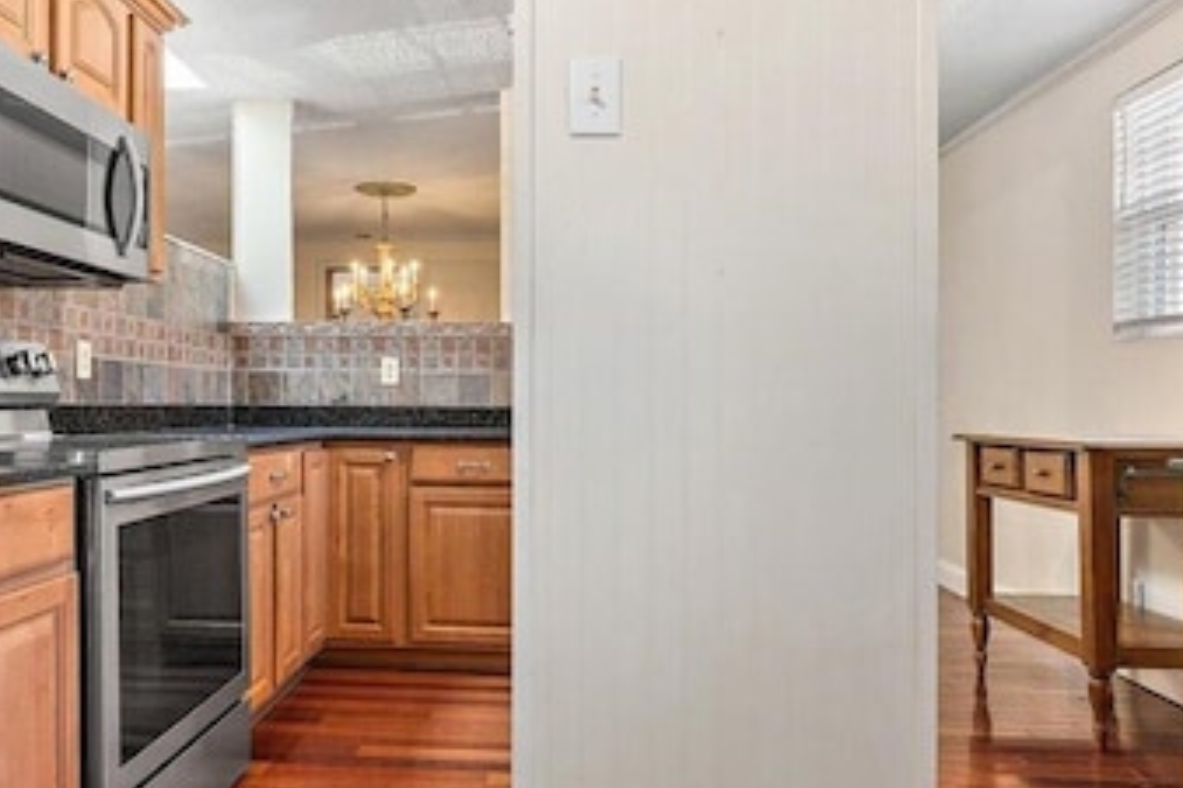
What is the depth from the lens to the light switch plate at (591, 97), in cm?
179.2
